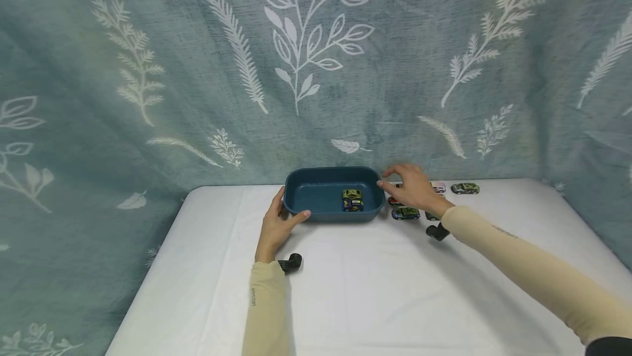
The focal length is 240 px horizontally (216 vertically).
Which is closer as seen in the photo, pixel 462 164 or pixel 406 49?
pixel 406 49

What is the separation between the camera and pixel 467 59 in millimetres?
415

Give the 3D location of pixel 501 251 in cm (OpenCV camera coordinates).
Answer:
(30.2, 12.9, 38.3)

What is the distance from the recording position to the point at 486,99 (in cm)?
48.6

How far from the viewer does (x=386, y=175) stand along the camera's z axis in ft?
1.971

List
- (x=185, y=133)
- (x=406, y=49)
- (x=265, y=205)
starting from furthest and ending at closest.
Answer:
1. (x=265, y=205)
2. (x=185, y=133)
3. (x=406, y=49)

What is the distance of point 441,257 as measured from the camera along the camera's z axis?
1.713ft

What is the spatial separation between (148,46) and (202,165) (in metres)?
0.340

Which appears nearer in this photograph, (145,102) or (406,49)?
(406,49)

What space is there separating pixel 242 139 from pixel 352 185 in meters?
0.324

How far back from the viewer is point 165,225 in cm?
65.1

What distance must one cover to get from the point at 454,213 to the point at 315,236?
30.1 cm

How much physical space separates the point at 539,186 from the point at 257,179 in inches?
29.74

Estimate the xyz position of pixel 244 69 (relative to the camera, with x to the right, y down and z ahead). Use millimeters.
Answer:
(-116, -219, 446)

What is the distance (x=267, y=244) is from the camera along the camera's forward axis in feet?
1.689

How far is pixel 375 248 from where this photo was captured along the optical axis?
0.552 m

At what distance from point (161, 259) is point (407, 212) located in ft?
1.988

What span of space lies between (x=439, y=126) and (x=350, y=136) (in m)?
0.191

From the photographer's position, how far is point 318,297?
1.591ft

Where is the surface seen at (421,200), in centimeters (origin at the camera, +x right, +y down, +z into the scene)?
(22.4, 5.0, 48.6)

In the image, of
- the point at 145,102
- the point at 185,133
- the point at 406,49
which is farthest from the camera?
the point at 185,133

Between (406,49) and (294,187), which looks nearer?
(406,49)

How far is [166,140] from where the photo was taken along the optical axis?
23.10 inches
